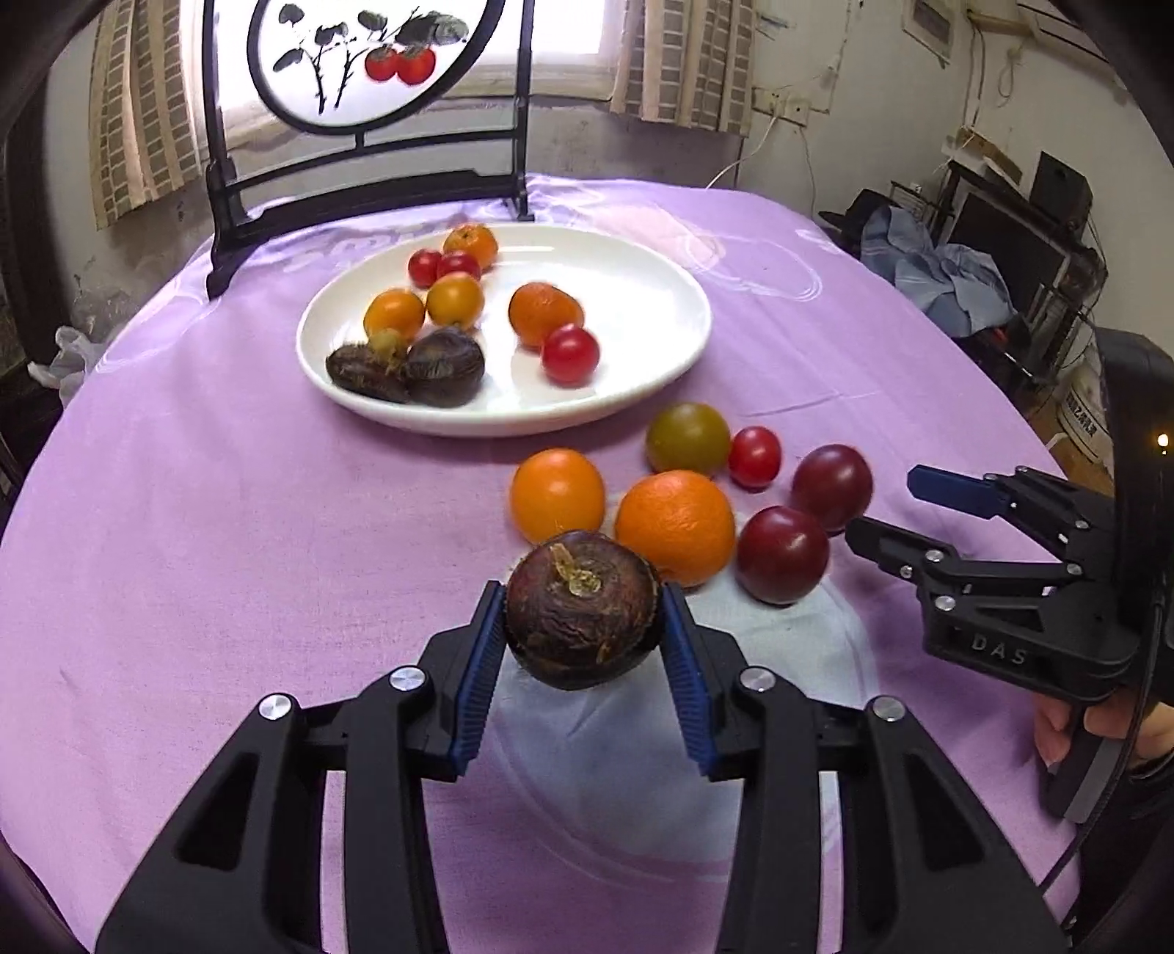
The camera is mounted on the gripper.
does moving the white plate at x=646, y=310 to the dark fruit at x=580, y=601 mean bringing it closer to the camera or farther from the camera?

closer

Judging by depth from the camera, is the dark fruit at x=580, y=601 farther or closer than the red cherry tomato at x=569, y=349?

closer

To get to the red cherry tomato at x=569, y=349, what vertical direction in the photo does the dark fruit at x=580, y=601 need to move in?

up

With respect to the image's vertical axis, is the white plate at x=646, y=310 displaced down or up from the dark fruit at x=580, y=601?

up

